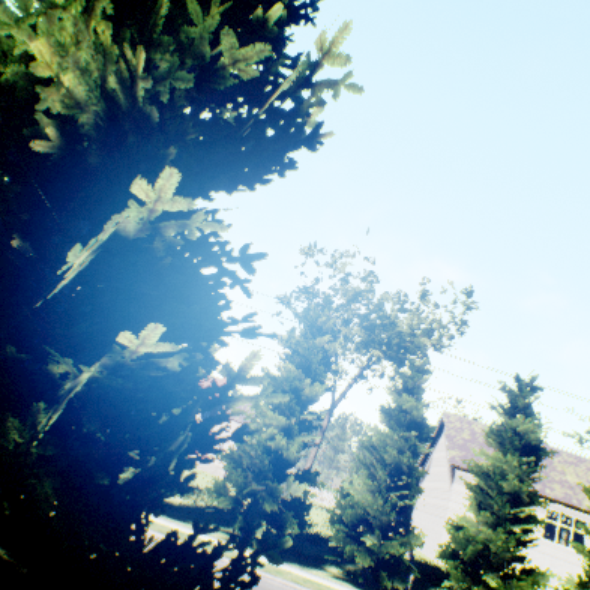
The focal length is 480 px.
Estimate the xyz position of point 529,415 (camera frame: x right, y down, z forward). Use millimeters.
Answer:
(11541, 5916, 22820)

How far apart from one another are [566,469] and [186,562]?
3845cm

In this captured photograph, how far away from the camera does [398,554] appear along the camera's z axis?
20354mm

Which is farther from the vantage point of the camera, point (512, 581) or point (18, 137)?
point (512, 581)

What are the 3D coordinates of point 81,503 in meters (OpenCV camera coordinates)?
(-1.44, 1.43, 3.39)

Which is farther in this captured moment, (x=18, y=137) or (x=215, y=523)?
(x=215, y=523)

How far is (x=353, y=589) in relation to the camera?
19.8m

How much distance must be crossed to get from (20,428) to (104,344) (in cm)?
119

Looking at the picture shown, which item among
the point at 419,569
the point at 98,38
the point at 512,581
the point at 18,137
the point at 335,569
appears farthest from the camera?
the point at 419,569

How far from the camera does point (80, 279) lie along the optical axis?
4.45 meters

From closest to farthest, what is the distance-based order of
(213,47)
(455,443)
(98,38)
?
(98,38) → (213,47) → (455,443)

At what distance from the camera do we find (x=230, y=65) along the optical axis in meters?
3.62

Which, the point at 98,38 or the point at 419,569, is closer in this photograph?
the point at 98,38

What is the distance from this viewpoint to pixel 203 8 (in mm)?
4511

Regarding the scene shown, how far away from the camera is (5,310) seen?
11.9 ft

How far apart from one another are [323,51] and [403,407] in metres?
21.1

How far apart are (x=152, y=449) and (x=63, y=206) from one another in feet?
6.98

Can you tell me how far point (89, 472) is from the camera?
3120mm

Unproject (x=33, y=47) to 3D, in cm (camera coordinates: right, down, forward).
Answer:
(-159, -152, 307)

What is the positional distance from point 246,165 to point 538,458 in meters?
23.9

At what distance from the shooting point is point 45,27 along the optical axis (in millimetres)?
3083

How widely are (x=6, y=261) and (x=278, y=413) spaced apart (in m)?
20.6

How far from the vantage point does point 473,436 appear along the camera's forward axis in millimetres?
35568
